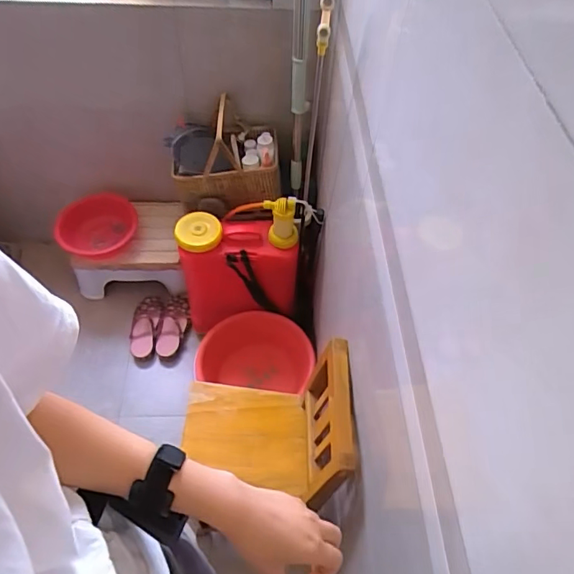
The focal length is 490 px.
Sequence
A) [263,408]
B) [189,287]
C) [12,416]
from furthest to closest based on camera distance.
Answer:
[189,287], [263,408], [12,416]

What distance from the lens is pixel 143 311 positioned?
1645 millimetres

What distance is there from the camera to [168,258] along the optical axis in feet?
5.09

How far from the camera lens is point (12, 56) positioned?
1376 millimetres

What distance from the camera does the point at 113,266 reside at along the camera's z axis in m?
1.60

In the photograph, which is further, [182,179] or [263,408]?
[182,179]

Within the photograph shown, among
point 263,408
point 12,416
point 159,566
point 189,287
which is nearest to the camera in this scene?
point 12,416

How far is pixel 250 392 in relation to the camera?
3.978ft

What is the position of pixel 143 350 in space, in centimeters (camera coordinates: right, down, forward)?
(-46.3, 20.3, 157.1)

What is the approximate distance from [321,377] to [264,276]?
1.396ft

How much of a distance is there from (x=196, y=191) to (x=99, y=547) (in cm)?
113.6

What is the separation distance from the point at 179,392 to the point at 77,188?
78.8 centimetres

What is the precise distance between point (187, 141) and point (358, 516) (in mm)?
1025

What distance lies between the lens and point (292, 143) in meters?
1.47

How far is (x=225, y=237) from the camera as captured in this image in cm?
134.4

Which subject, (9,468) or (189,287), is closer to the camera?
(9,468)

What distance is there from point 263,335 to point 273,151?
570 mm

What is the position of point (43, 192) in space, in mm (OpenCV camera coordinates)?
(-854, -329, 1711)

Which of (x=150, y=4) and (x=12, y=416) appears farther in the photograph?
(x=150, y=4)

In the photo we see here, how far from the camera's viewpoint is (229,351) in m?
1.56

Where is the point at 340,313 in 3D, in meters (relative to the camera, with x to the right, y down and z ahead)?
(0.145, 0.071, 1.321)

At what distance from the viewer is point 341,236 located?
4.144 ft

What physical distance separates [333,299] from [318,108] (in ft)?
1.79
